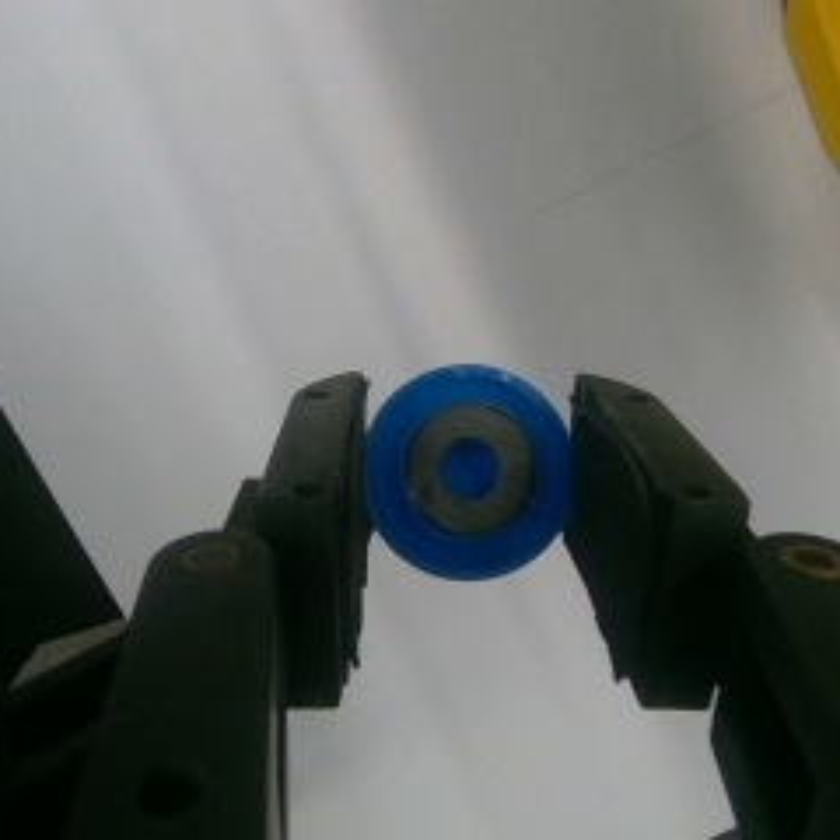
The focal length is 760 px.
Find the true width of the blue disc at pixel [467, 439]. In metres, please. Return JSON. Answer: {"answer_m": 0.024}
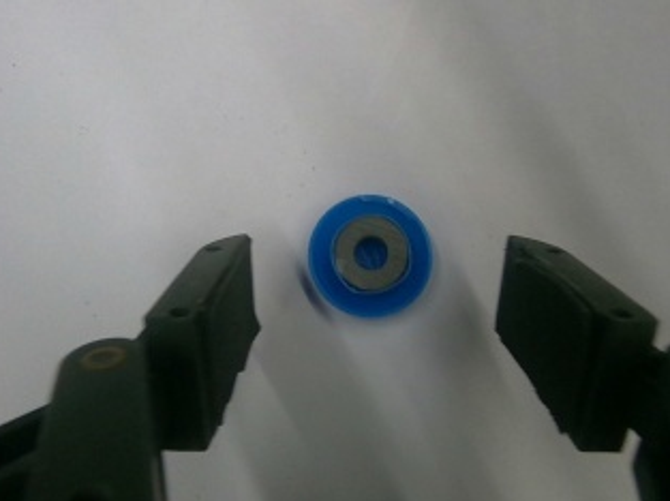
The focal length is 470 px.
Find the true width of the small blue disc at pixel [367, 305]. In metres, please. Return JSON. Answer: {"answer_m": 0.029}
